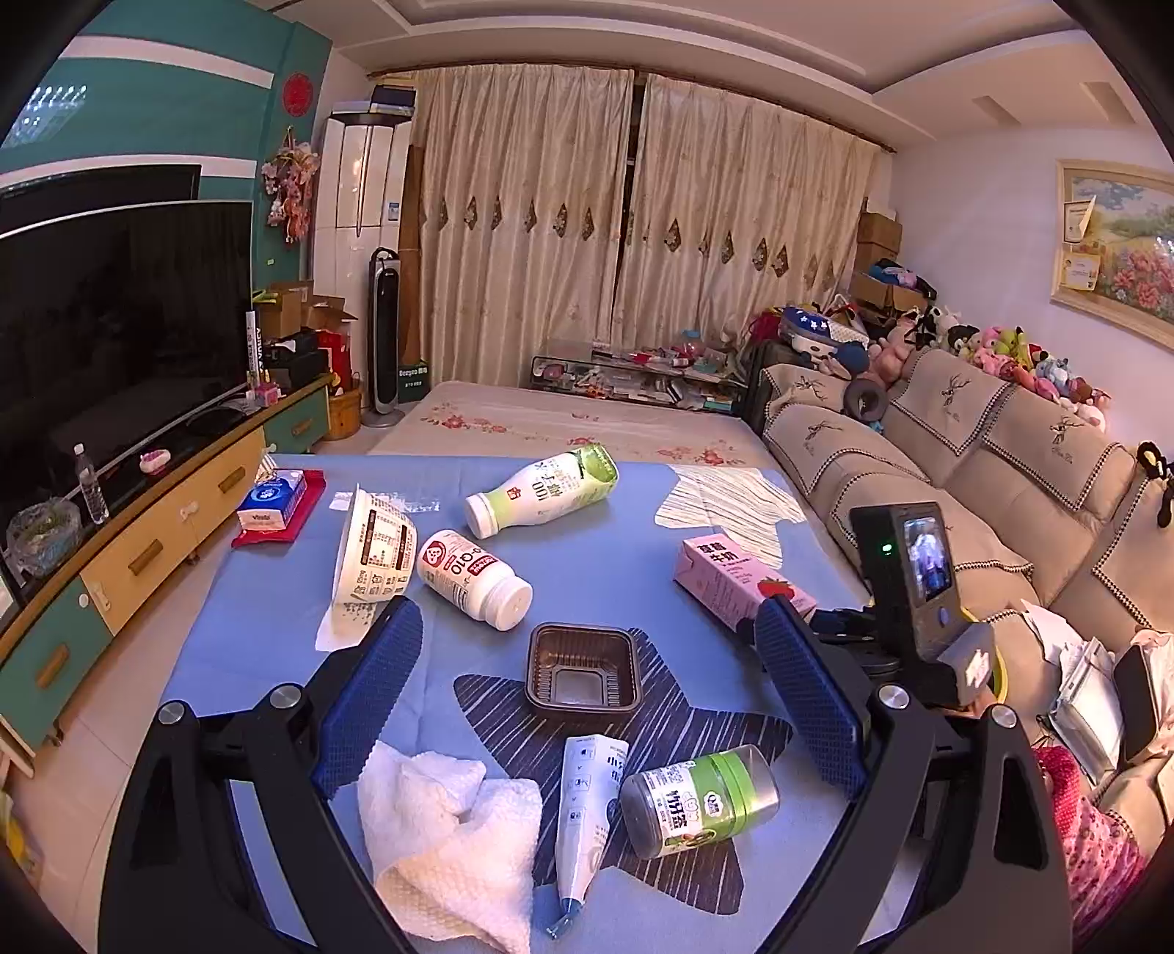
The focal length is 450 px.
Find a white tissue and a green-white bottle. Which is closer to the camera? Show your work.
White tissue: at (439, 829), depth ≈ 14.6 cm
Green-white bottle: at (543, 487), depth ≈ 40.9 cm
Comparison: 14.6 < 40.9
Closer to the camera: white tissue
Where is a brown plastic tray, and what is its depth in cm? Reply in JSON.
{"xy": [582, 668], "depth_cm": 29.1}
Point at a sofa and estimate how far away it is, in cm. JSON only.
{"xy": [954, 470], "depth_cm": 138.5}
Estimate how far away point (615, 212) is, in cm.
241.4
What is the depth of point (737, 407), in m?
2.516
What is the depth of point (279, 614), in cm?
28.0
